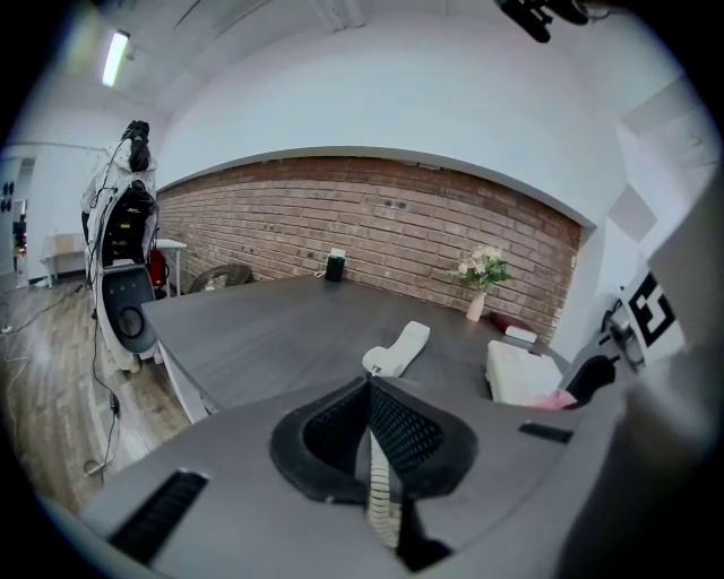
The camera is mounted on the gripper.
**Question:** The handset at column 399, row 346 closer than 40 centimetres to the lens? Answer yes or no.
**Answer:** yes

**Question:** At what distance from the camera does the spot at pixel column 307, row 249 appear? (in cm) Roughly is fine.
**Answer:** 97 centimetres

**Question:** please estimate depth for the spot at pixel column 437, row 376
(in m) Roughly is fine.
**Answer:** 0.27 metres

